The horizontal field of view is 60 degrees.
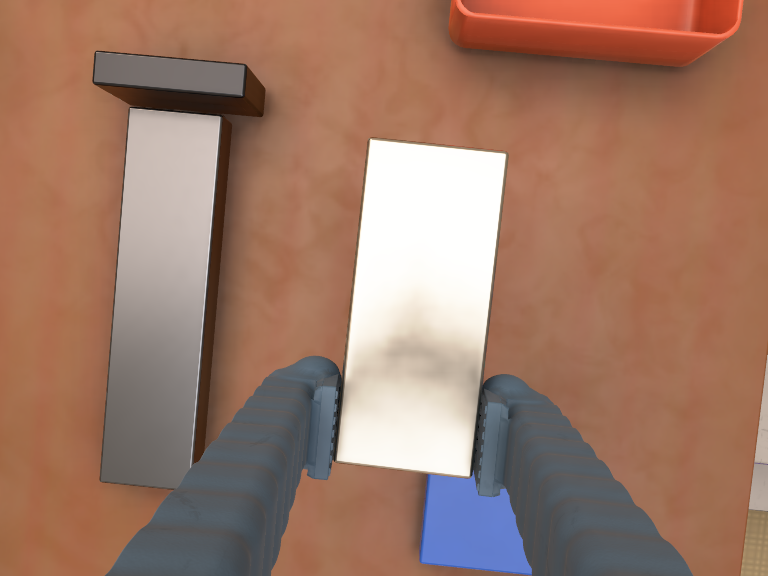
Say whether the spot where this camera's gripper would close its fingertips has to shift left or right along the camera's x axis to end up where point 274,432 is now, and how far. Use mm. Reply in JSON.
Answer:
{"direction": "left", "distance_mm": 42}

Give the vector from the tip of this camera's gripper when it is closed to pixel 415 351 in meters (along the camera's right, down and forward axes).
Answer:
(0.003, -0.033, -0.014)

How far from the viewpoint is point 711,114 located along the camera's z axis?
0.433m

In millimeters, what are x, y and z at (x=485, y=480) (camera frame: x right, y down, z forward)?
(40, 76, 264)

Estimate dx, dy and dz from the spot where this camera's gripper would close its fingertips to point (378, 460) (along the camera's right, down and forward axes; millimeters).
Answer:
(-12, 14, -13)

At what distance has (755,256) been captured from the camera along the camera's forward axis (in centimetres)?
43.6

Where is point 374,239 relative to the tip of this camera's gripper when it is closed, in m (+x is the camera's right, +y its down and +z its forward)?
(-0.014, -0.080, -0.015)

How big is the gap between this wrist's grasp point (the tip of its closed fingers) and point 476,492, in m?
0.161

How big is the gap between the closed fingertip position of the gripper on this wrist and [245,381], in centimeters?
18.4

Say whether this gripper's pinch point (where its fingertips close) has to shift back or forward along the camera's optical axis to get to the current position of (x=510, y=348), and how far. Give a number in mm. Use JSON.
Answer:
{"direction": "forward", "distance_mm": 146}

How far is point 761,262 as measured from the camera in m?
0.436

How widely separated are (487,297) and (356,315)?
2.19 inches

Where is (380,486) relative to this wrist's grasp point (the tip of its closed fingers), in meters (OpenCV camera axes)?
(-0.012, 0.074, 0.152)

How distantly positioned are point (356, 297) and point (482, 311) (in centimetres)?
5.3

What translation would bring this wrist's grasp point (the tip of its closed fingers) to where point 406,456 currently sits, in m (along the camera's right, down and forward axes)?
(-0.001, 0.012, -0.013)

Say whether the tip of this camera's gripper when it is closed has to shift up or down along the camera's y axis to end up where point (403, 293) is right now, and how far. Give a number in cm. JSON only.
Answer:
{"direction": "up", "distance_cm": 5.7}

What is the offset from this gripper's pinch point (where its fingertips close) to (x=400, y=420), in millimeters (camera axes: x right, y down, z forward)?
(-3, -3, -13)

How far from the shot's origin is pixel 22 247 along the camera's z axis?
45.0 centimetres

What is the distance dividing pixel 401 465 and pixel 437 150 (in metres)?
0.134

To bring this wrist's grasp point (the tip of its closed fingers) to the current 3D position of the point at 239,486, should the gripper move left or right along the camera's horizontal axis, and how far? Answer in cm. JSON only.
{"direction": "left", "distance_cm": 4.3}
